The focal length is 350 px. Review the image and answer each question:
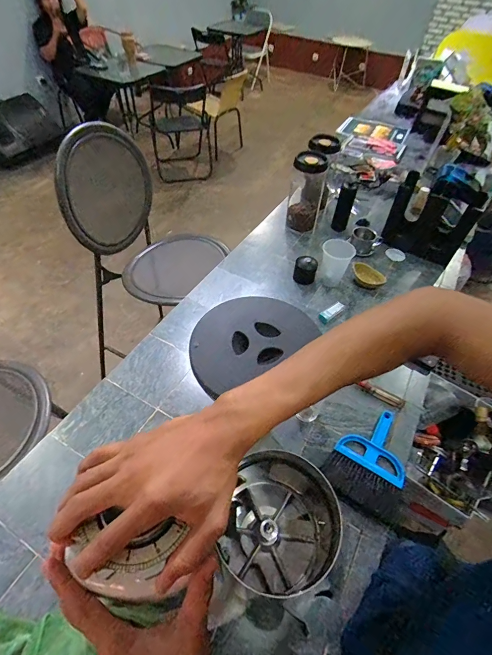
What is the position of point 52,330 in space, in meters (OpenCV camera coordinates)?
(-1.220, 0.017, 2.197)

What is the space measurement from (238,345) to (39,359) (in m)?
1.94

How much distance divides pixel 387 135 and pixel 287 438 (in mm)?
1631

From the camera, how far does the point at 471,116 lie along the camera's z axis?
126.9 centimetres

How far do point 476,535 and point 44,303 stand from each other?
2.59 meters

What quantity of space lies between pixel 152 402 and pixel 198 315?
10.27 inches

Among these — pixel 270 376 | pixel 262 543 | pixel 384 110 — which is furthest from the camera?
pixel 384 110

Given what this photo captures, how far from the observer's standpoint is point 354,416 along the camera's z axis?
758 mm

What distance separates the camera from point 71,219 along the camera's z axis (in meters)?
1.12

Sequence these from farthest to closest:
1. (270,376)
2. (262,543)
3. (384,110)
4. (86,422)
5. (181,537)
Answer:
(384,110) → (86,422) → (262,543) → (270,376) → (181,537)

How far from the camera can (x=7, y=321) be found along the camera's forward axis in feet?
7.40

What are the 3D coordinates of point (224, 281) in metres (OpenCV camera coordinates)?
(-0.062, -0.136, 1.024)

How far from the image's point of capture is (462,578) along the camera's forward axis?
20.24 inches

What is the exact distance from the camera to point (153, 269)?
69.75 inches

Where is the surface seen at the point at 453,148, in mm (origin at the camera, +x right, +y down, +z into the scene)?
(925, -797, 1555)

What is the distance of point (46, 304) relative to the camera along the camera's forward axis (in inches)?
93.87

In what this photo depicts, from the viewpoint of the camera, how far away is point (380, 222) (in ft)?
4.22

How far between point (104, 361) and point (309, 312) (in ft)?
3.86

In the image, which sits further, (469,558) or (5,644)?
(469,558)

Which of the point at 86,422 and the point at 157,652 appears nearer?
the point at 157,652

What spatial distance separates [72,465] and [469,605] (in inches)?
26.80

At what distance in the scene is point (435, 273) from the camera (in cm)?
106.3

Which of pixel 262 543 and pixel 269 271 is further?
pixel 269 271
